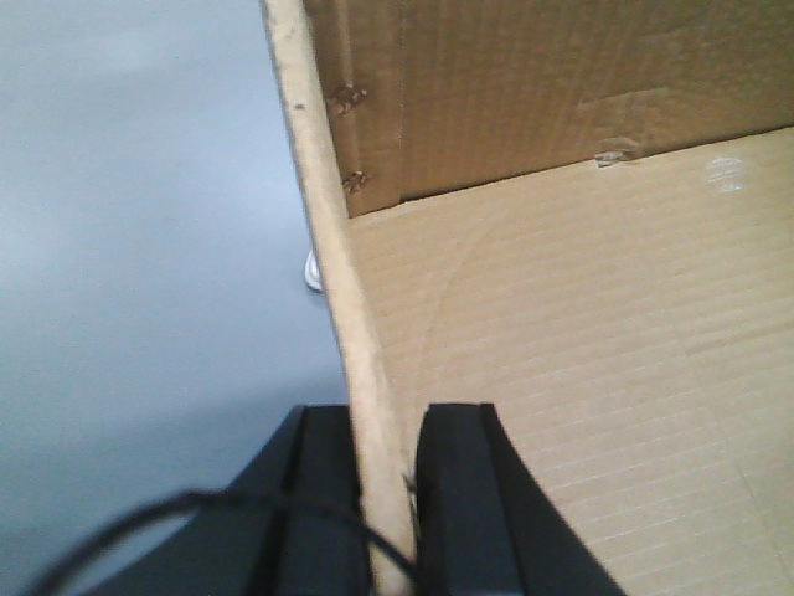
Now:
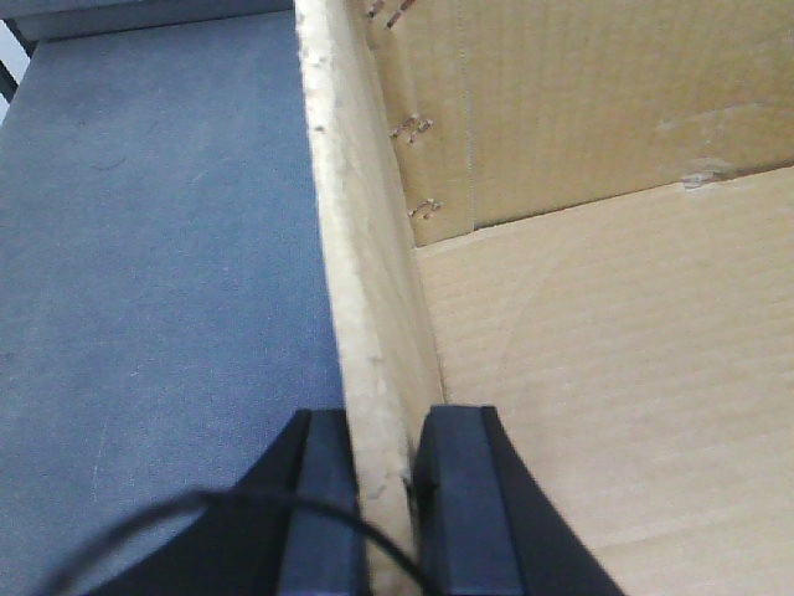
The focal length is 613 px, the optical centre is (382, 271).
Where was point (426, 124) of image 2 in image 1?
[359, 95]
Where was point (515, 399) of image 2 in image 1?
[441, 370]
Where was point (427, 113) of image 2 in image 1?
[361, 83]
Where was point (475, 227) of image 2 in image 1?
[402, 200]
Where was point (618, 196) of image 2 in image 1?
[534, 171]
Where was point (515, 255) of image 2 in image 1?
[438, 228]
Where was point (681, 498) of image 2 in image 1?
[593, 458]
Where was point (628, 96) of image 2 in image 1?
[552, 74]
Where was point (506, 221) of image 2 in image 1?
[429, 194]
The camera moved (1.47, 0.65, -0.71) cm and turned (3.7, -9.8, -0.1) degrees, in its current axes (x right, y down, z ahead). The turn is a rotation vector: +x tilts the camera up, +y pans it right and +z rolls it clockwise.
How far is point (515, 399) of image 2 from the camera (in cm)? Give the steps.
Match in image 1: (441, 370)
Lens distortion: small
Corrected for the turn = (441, 370) rotated by (-3.7, 9.8, 0.1) degrees = (551, 415)
Parallax in x = 551 − 515 = 36 px
Pixels from centre = 551 − 382 = 169 px
Depth = (focal length × move right − pixels from centre × move ahead) / parallax = (613 × 1.47 − 169 × (-0.71)) / 36 = (901.11 − (-119.99)) / 36 = 1021.1 / 36 = 28.4 cm
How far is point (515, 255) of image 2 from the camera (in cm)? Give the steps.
Match in image 1: (438, 228)
Lens distortion: small
Corrected for the turn = (438, 228) rotated by (-3.7, 9.8, 0.1) degrees = (546, 267)
Parallax in x = 546 − 515 = 31 px
Pixels from centre = 546 − 382 = 164 px
Depth = (focal length × move right − pixels from centre × move ahead) / parallax = (613 × 1.47 − 164 × (-0.71)) / 31 = (901.11 − (-116.44)) / 31 = 1017.55 / 31 = 32.8 cm
